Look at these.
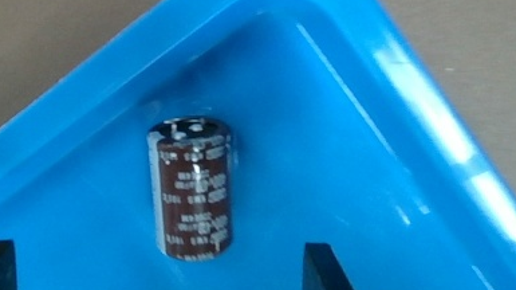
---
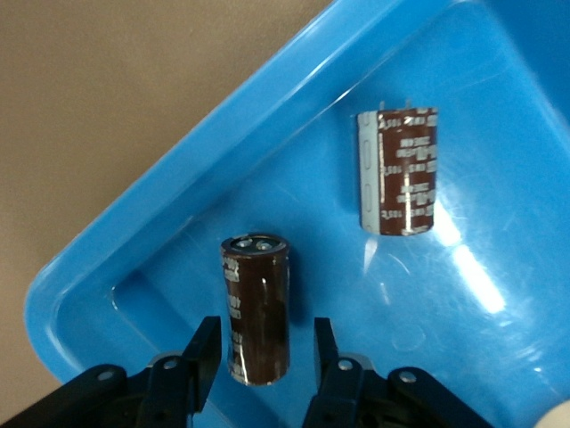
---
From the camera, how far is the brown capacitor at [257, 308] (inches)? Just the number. 5.4
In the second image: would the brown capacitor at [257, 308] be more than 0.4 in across yes
